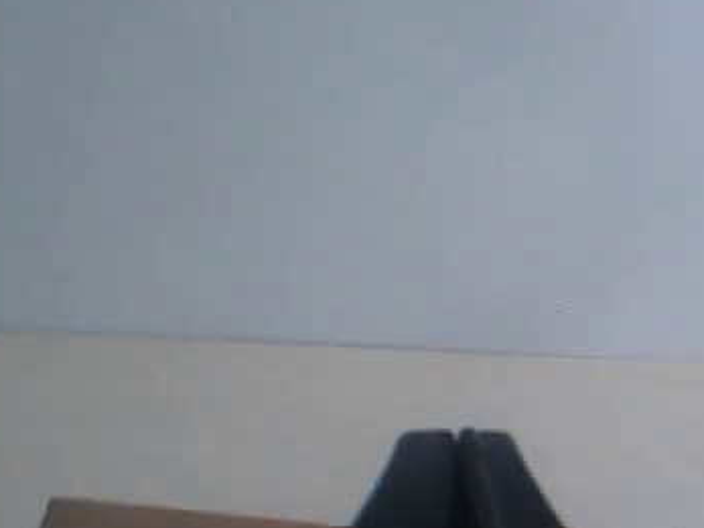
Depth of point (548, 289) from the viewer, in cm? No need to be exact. 81
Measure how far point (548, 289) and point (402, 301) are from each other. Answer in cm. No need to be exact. 13
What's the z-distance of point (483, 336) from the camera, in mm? 817
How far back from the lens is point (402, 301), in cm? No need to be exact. 78
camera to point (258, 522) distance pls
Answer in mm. 410
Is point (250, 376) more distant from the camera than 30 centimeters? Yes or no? yes
